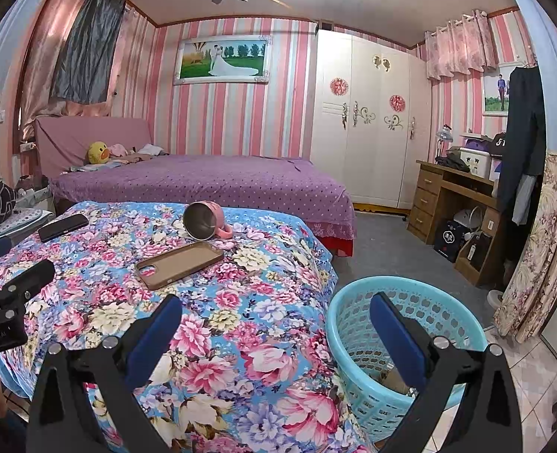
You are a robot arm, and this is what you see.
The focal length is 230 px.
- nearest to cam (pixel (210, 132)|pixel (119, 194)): pixel (119, 194)
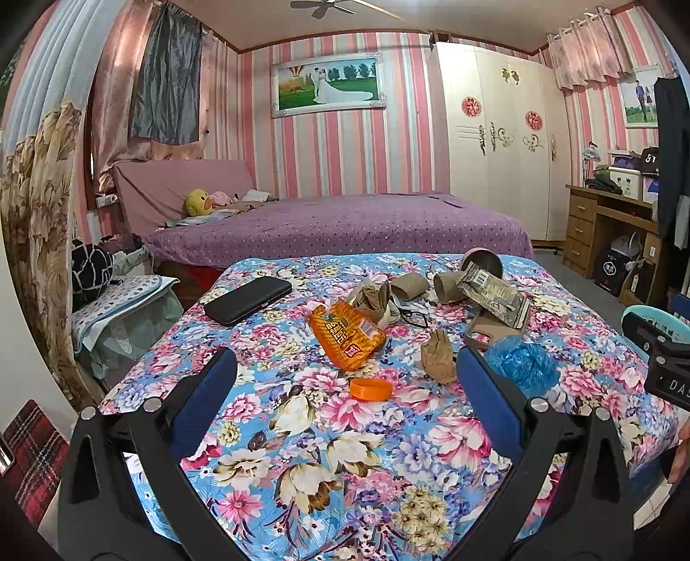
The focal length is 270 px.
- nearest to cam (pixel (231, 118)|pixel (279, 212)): pixel (279, 212)
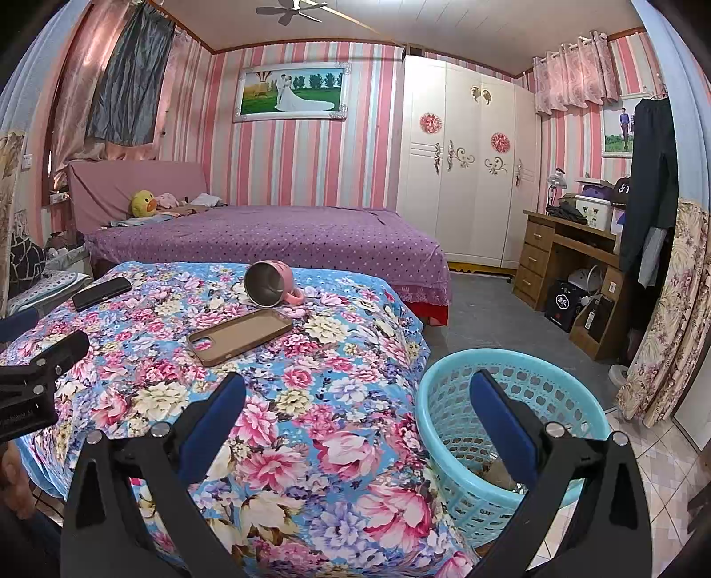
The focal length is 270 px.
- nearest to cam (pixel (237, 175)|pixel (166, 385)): pixel (166, 385)
